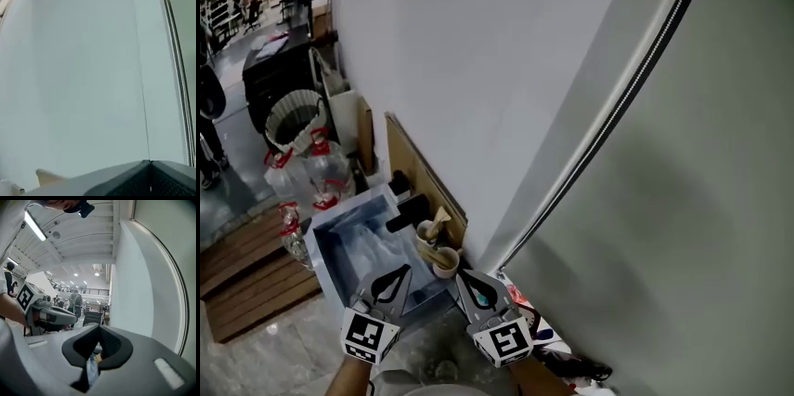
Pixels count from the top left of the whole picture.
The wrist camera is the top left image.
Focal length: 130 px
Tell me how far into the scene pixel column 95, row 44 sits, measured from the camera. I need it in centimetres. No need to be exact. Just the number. 51
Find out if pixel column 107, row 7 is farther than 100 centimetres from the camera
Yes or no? no
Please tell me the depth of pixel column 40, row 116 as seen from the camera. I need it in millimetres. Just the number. 714
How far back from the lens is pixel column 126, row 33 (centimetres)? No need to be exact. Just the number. 43
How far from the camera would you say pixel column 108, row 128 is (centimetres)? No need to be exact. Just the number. 44
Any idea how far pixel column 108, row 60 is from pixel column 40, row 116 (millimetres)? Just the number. 478
